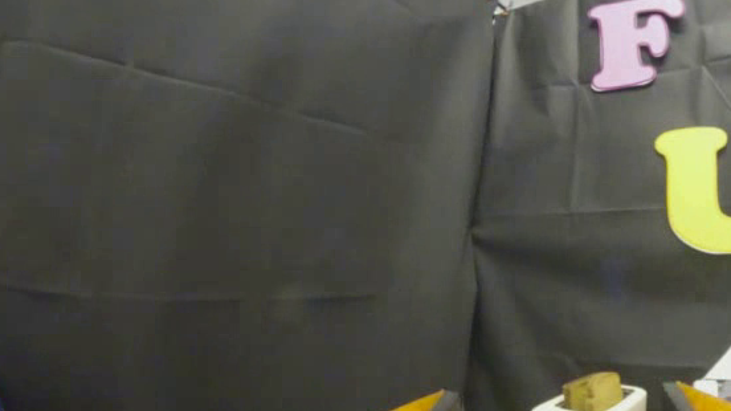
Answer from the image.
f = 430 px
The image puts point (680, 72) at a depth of 786 mm.
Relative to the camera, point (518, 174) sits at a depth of 1065 mm.
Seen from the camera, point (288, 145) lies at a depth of 856 mm.
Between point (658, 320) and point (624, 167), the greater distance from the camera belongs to point (624, 167).
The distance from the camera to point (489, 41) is 1265 mm.
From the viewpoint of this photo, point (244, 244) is 781 mm away.
